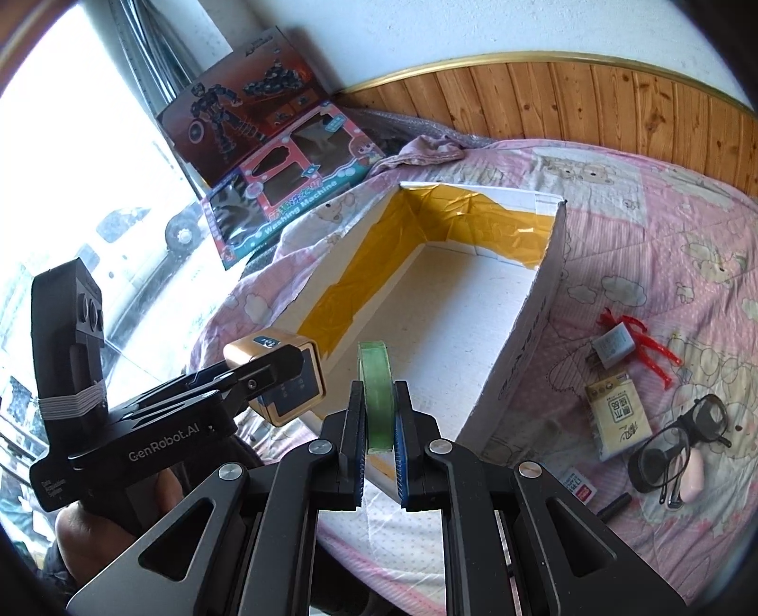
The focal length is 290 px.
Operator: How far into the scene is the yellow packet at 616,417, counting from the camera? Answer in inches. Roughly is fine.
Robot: 7
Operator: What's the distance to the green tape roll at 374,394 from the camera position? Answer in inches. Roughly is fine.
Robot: 4
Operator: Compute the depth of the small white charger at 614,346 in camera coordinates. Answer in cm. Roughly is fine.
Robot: 22
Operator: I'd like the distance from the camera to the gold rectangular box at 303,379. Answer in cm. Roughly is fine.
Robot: 18
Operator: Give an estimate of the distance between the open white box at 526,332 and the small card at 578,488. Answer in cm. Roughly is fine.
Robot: 16
